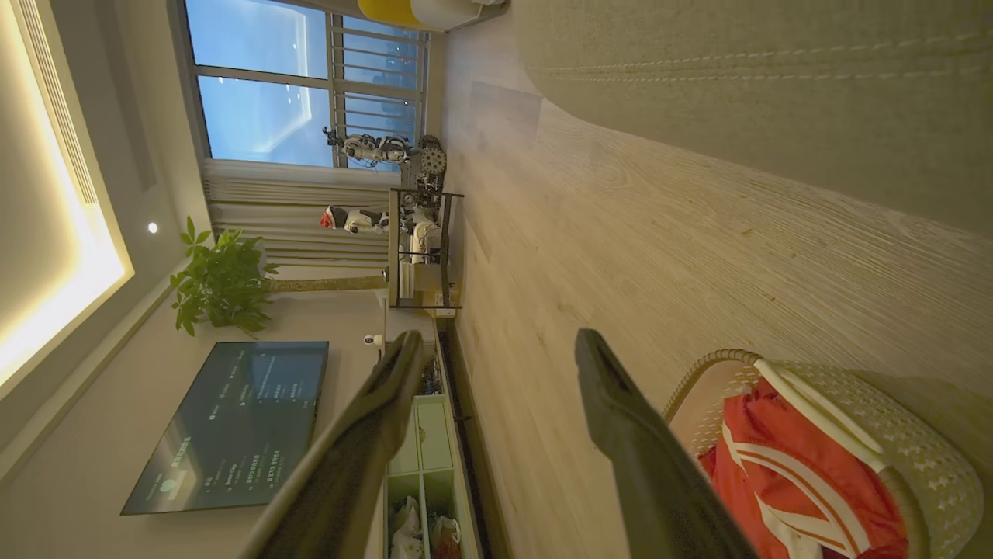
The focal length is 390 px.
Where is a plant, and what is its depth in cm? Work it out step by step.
Pixel: (222, 286)
Opposite edges: (213, 325), (237, 229)
Size in pixels = sqrt((237 - 213)^2 + (325 - 229)^2) = 99 px
Physical size ≈ 87.6 cm
Depth = focal length * physical size / size in pixels = 390 * 87.6 / 99 = 345.1 cm
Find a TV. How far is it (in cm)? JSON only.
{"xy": [229, 453], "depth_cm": 221.5}
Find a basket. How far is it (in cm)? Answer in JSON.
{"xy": [925, 472], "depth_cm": 26.9}
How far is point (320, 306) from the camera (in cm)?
343.0
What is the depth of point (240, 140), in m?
3.62
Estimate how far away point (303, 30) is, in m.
3.28
